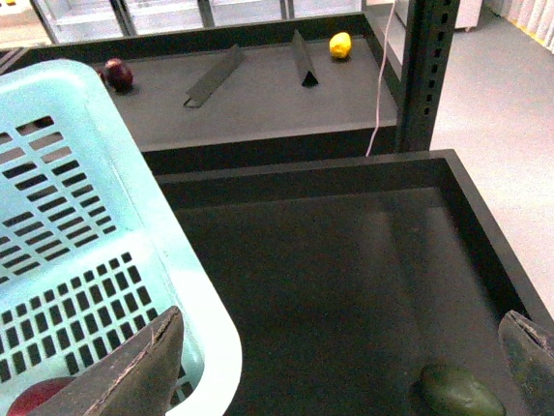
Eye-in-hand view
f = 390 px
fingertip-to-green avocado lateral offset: right: 16.3 cm
